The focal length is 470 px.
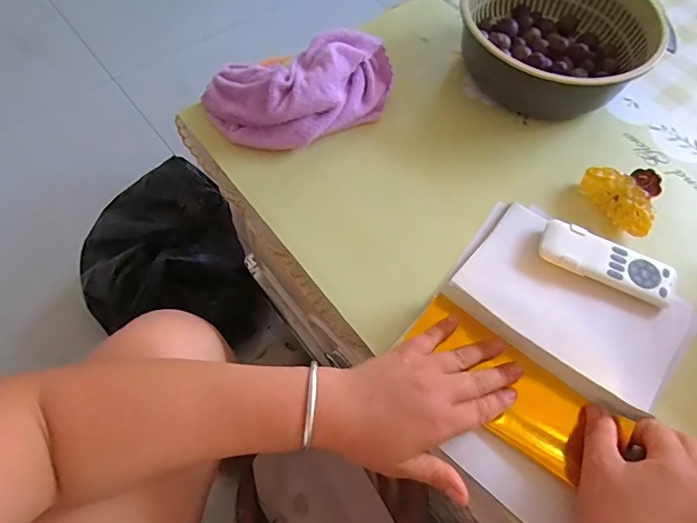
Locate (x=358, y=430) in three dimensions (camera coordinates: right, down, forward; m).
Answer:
(0.007, 0.120, 0.331)

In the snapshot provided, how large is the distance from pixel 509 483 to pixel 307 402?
0.574ft

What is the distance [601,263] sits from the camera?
43.7 cm

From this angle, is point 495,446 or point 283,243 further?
point 283,243

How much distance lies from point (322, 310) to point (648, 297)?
30.7 centimetres

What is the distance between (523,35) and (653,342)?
15.76 inches

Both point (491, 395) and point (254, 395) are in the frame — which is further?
point (491, 395)

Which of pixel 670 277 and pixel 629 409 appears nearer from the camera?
pixel 629 409

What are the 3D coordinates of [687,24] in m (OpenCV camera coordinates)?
(0.472, -0.330, 0.647)

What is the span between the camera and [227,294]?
0.809m

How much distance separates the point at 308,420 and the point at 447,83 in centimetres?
43.1

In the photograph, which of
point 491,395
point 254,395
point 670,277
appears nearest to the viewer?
point 254,395

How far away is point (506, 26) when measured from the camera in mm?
594

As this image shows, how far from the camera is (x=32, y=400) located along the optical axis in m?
0.301

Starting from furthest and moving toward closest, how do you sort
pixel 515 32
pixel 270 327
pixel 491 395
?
1. pixel 270 327
2. pixel 515 32
3. pixel 491 395

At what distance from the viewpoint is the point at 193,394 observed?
32.7 centimetres

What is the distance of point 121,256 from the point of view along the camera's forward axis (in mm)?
791

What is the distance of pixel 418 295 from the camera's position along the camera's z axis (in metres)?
0.440

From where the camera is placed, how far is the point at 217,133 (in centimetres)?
51.2

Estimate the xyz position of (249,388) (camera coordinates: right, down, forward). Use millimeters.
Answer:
(-71, 91, 335)

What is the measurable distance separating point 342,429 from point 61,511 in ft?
0.691

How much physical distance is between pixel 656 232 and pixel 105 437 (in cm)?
52.7

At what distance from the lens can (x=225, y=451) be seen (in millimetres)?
329
